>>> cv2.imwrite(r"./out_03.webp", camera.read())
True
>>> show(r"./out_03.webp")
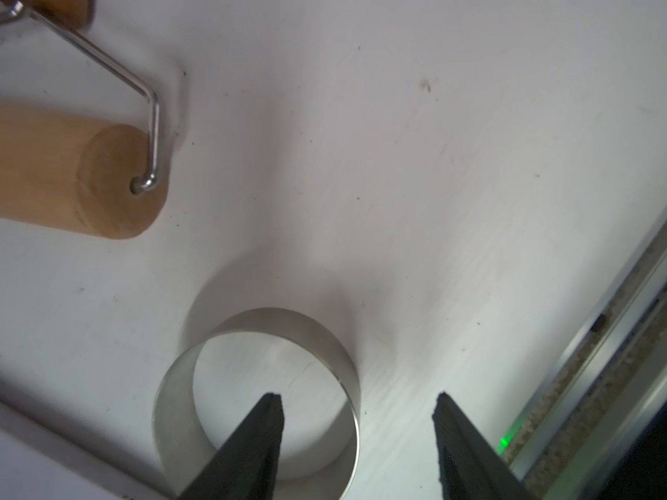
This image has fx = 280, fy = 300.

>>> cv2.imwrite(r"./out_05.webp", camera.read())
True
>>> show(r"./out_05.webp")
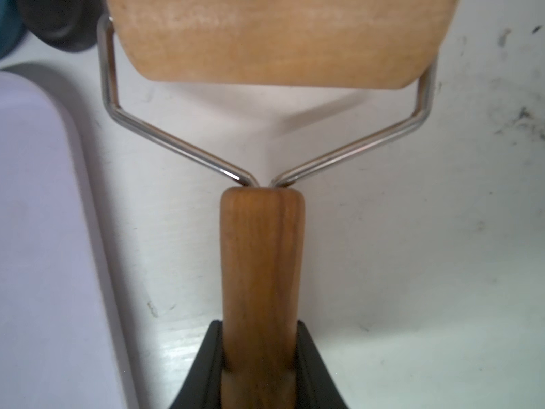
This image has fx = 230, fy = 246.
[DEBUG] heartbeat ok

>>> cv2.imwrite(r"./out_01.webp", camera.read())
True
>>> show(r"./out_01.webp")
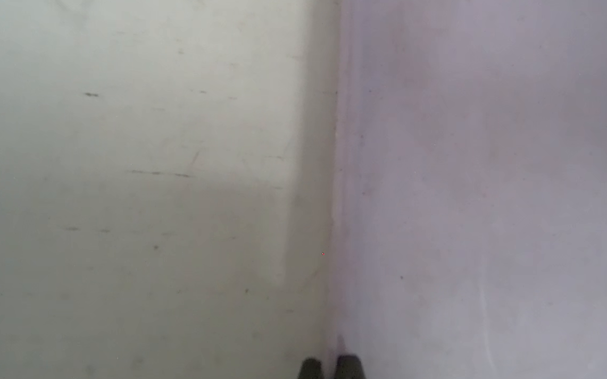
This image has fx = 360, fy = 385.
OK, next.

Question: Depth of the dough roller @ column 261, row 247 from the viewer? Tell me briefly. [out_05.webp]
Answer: Estimated at 2.6 inches.

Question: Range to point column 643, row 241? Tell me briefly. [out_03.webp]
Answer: Roughly 4.2 inches.

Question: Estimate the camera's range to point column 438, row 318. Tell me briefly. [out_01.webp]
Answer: Roughly 4.0 inches.

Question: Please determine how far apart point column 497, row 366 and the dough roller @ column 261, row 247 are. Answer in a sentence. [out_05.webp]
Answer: That's roughly 5.1 inches.

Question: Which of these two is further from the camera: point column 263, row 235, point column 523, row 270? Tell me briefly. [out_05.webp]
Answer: Farther: point column 523, row 270

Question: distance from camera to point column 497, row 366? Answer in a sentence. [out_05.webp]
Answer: Point column 497, row 366 sits about 4.4 inches away.

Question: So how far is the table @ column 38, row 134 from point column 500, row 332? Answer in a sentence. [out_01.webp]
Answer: They're about 5.3 inches apart.

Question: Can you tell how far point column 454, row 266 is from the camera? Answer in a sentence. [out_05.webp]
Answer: I'd estimate 4.4 inches.

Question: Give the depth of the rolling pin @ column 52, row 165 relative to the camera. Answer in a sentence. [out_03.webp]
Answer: It's 3.8 inches away.

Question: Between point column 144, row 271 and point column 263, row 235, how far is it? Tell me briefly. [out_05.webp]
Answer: About 3.0 inches apart.

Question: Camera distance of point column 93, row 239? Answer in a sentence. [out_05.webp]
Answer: It's roughly 4.1 inches from the lens.

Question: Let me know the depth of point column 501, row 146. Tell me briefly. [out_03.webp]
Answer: Looks like 4.3 inches.

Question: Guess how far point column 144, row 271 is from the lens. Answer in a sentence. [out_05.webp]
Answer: The depth is 4.2 inches.

